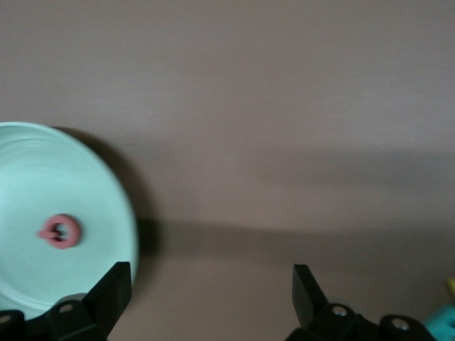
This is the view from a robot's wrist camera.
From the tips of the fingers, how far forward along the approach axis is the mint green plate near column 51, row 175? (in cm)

Roughly 9 centimetres.

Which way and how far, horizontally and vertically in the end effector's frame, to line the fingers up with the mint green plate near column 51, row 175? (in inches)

Go 6 inches to the left and 2 inches up.

